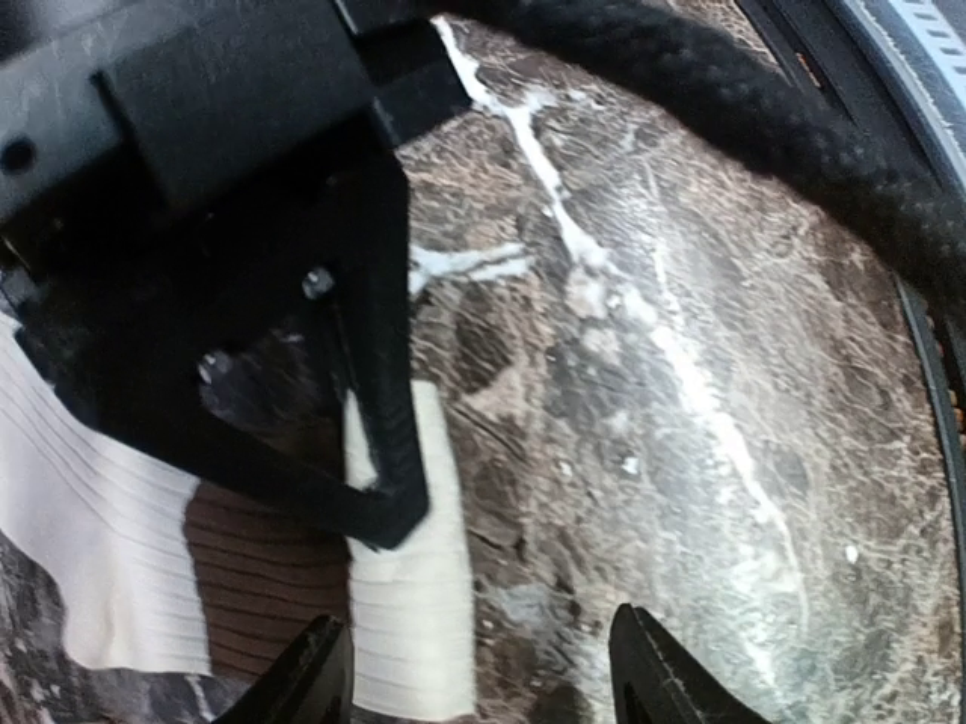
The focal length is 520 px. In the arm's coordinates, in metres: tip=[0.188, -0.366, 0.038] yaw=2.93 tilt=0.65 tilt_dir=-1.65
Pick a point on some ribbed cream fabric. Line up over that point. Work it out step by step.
Ribbed cream fabric: pixel (411, 592)
Where the gripper would land: (493, 606)
Gap right in the picture: about -0.018 m
Gap up in the picture: about 0.006 m
Picture right, in the arm's axes = (cos(yaw), sin(yaw)) = (cos(2.93), sin(2.93)) = (-0.978, 0.210)
Picture up, in the arm's axes = (-sin(yaw), cos(yaw)) = (-0.210, -0.978)
Move = gap right * picture right + gap up * picture up = -0.018 * (-0.978, 0.210) + 0.006 * (-0.210, -0.978) = (0.016, -0.010) m
New position = tip + move = (0.188, -0.366) + (0.016, -0.010) = (0.204, -0.376) m
Distance to move = sqrt(0.016^2 + (-0.010)^2) = 0.019 m
Already lined up (within 0.02 m)? 0.019 < 0.02, so yes
